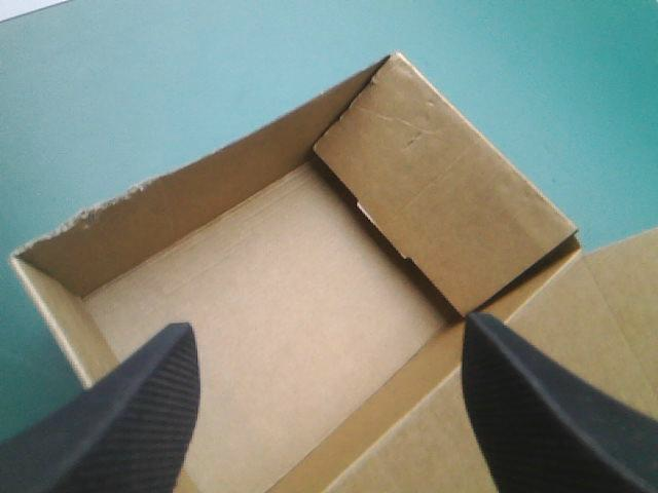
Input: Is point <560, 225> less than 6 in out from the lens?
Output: no
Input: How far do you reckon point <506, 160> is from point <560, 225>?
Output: 2.1 in
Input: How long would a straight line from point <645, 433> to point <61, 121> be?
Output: 17.3 in
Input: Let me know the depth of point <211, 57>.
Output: 18.3 in
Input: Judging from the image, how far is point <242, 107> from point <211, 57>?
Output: 2.4 in
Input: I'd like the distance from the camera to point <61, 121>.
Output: 16.2 in
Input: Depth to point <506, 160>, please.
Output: 13.0 in
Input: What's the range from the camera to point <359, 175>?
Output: 15.2 in
